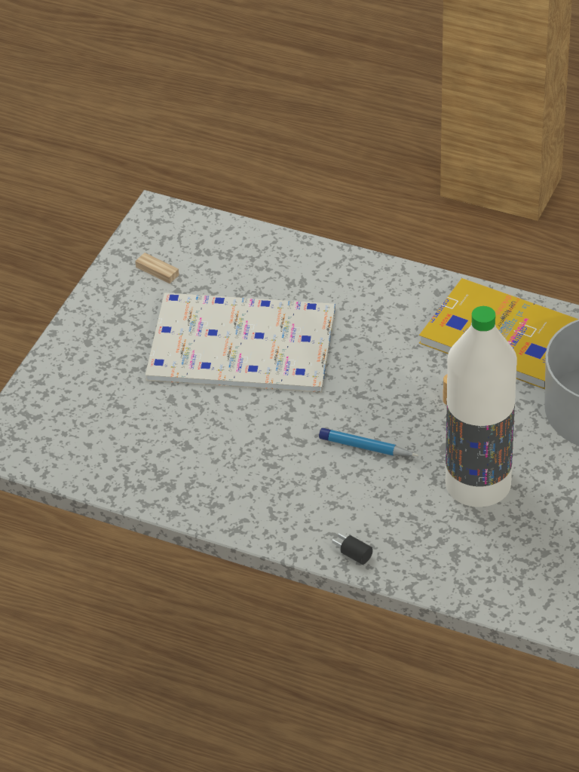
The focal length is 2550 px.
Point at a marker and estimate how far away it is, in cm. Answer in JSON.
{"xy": [363, 442], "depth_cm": 344.7}
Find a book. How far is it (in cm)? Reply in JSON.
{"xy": [241, 342], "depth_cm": 359.5}
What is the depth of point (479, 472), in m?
3.329
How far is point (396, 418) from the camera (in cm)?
349.7
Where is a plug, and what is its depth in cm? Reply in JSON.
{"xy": [354, 549], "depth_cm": 330.2}
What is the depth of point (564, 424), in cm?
344.1
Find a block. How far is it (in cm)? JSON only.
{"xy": [157, 268], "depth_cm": 370.9}
